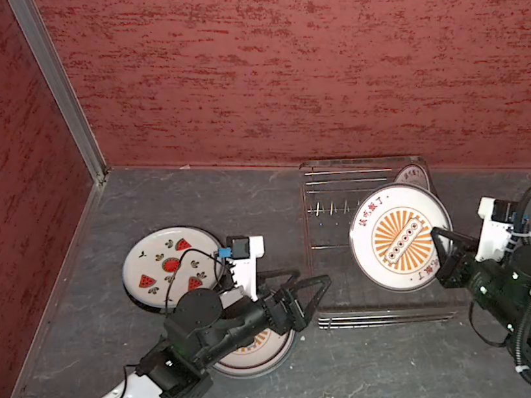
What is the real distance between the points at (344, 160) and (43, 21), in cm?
73.9
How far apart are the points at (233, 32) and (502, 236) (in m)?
0.67
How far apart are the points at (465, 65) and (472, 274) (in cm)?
56.7
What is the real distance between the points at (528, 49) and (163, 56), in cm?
78.8
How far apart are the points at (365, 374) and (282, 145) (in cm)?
60.9
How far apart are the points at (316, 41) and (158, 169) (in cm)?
54.7
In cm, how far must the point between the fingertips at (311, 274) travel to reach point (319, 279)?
5.4
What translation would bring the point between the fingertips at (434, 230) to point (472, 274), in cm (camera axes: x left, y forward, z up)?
-2.7, -9.5, -5.9
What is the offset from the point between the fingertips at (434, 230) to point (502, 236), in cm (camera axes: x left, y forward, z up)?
-6.5, -10.7, -0.4
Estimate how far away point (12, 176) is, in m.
0.91
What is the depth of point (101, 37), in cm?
99.2
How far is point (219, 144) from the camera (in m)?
1.22
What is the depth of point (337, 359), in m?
0.92
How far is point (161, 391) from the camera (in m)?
0.57
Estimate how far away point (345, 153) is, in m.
1.25
